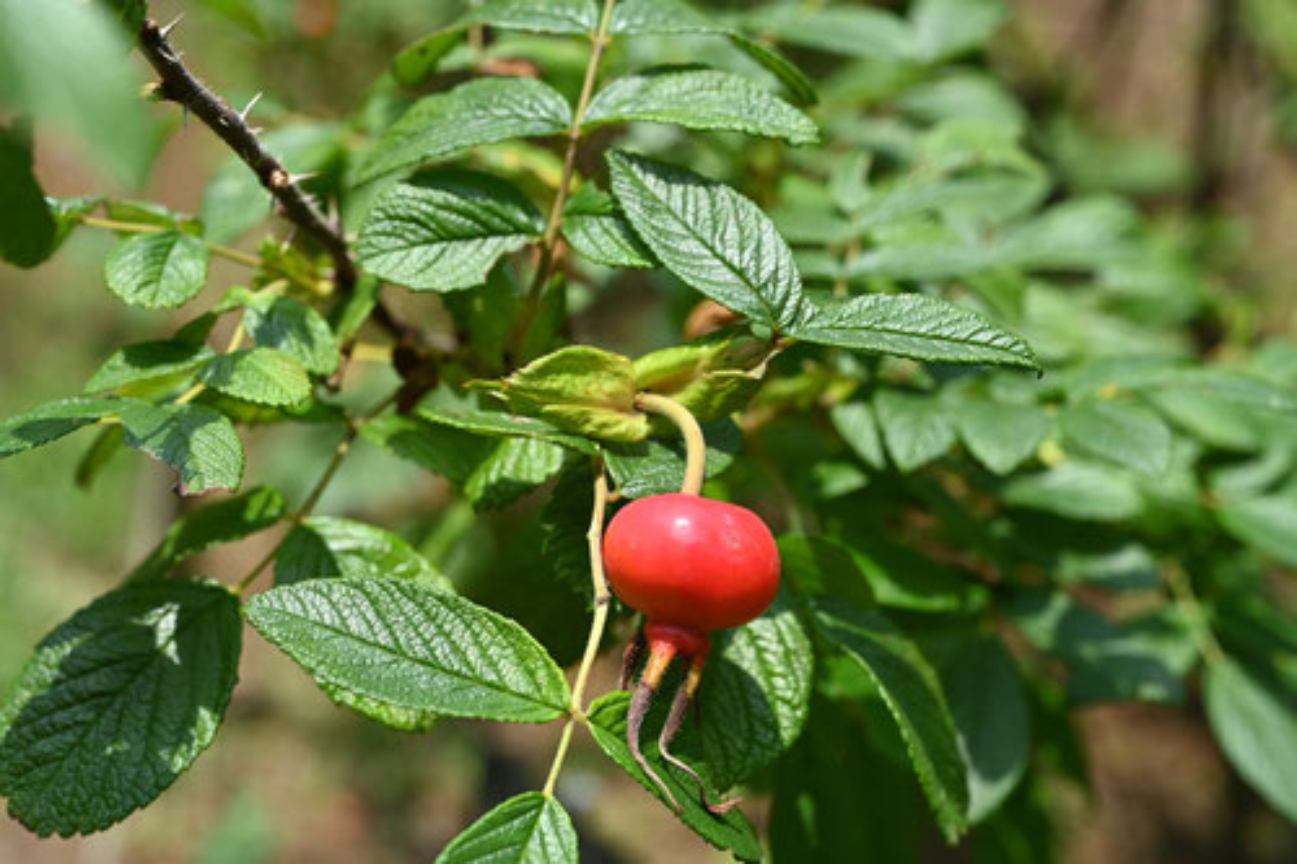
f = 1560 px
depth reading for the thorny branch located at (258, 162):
25.5cm
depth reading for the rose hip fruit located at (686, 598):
21.4cm
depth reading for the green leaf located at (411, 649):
22.3cm
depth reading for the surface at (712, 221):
24.8cm
